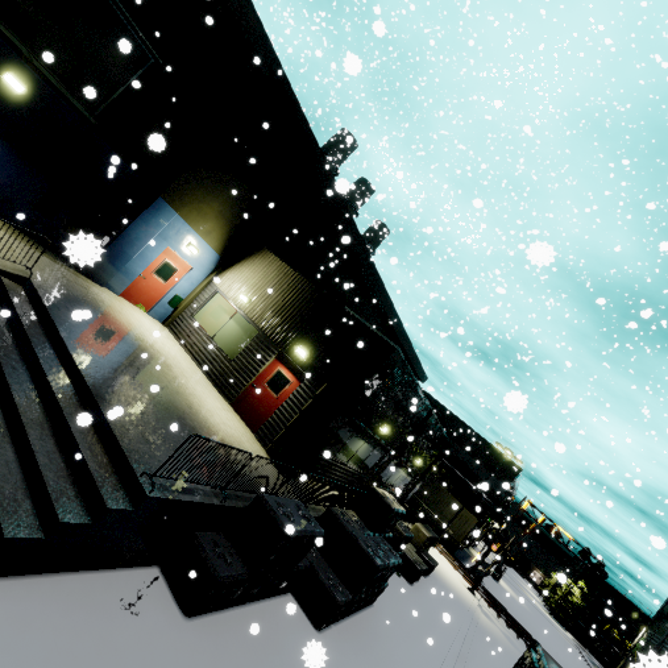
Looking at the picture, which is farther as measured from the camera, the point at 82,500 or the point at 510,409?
the point at 82,500

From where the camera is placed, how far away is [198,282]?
16730 mm

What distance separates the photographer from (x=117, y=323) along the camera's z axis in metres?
11.9

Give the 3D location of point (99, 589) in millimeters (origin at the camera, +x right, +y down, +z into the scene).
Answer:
(-3314, 3591, 6042)

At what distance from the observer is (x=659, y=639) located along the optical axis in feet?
200

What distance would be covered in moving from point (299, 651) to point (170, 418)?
5360 millimetres

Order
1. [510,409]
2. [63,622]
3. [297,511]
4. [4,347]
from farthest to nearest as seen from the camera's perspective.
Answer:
[297,511]
[4,347]
[63,622]
[510,409]

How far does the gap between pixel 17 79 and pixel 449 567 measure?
1496 inches

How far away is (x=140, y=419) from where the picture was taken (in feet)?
26.1

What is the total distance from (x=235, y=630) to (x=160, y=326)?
11201 millimetres

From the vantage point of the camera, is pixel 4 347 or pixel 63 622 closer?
pixel 63 622

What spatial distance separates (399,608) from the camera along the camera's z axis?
1596 cm

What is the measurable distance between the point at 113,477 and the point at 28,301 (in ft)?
17.1

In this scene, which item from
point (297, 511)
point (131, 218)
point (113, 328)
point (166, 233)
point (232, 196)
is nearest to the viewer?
point (297, 511)

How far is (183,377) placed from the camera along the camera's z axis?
1272 cm

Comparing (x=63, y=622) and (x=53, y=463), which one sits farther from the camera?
(x=53, y=463)

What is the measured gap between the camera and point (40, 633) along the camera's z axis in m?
4.92

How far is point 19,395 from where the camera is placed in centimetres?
657

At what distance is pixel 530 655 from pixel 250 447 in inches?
339

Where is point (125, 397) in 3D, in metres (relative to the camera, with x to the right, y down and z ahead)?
(-4.10, 1.23, 8.25)

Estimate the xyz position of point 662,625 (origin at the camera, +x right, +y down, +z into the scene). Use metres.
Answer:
(46.59, 41.26, 63.16)

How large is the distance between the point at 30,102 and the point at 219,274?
8091 mm

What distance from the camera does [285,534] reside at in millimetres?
7951
